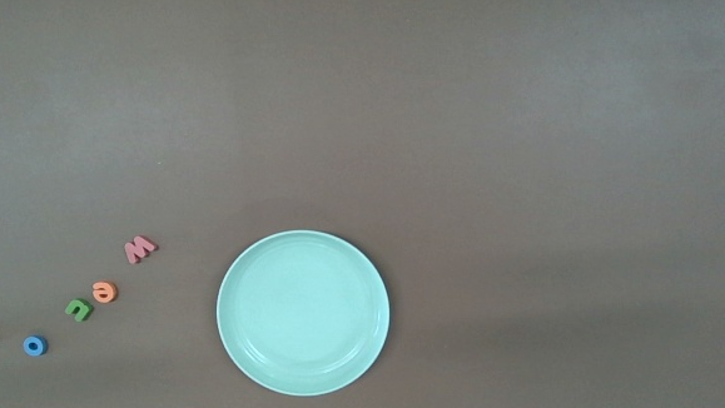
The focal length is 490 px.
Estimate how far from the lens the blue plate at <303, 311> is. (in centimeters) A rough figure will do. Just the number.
58
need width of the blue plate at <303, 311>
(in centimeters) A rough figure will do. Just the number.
20
